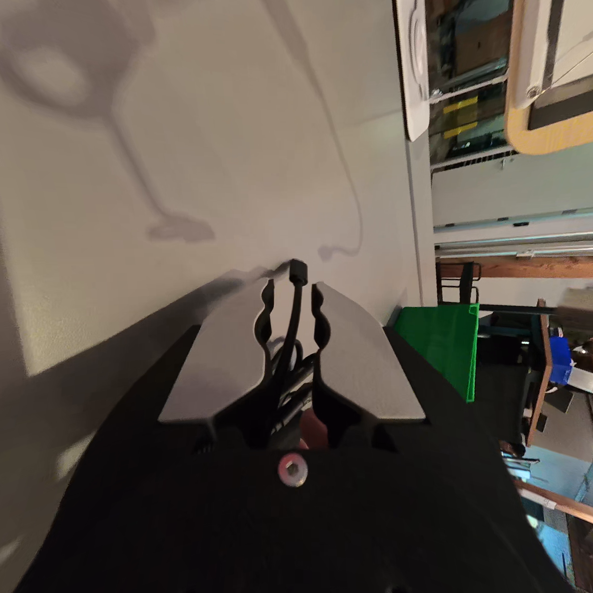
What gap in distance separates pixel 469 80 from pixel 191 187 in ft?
20.35

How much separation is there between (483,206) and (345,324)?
460.6 centimetres

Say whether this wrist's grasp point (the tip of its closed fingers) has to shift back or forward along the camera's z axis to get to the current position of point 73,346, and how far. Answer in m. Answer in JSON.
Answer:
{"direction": "back", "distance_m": 0.058}

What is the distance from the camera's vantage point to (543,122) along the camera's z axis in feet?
1.01

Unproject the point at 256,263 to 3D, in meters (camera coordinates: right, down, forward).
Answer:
(-0.024, -0.020, 0.153)

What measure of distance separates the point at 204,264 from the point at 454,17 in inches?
248.98

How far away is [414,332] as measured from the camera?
1.153ft

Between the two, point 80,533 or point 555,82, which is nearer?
point 80,533

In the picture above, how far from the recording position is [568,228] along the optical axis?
10.146 feet

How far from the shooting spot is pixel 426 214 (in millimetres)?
532

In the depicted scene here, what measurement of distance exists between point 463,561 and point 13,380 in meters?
0.12

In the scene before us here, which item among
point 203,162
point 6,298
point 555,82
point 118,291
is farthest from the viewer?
point 555,82

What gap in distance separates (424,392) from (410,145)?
451 millimetres

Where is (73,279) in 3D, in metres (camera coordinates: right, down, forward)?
(-0.077, -0.006, 0.086)

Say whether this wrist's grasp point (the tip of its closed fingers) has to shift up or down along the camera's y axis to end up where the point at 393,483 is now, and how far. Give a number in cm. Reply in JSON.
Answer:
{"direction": "down", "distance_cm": 4.3}

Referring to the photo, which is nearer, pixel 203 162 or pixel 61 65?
pixel 61 65

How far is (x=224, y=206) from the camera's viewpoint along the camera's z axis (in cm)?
13.2

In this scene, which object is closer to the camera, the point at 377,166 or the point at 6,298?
the point at 6,298

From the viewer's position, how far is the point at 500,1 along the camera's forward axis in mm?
3596

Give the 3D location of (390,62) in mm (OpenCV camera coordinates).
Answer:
(118, -292, 311)

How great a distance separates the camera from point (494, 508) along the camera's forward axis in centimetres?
4.8

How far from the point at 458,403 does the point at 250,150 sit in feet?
0.51

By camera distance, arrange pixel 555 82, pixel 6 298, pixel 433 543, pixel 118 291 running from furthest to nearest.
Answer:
pixel 555 82 > pixel 118 291 > pixel 6 298 > pixel 433 543

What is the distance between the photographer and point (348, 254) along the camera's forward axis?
0.25m

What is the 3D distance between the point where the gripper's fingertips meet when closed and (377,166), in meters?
0.23

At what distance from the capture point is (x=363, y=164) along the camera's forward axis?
0.26m

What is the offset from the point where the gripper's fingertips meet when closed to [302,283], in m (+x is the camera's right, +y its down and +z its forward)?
(0.005, -0.002, 0.020)
